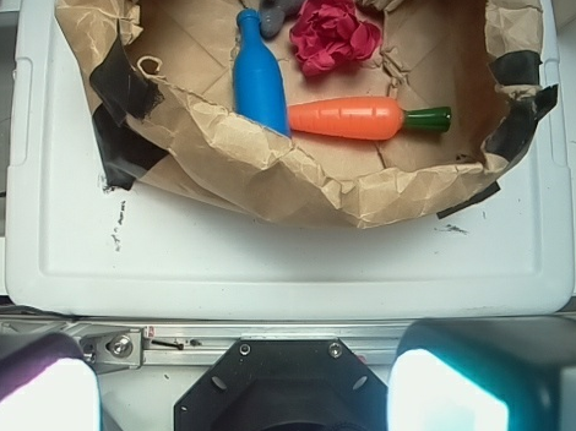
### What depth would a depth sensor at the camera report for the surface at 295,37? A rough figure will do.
Around 275 millimetres.

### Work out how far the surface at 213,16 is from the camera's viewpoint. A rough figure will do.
Around 286 millimetres.

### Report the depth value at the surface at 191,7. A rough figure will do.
Around 284 millimetres.

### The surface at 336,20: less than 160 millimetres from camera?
No.

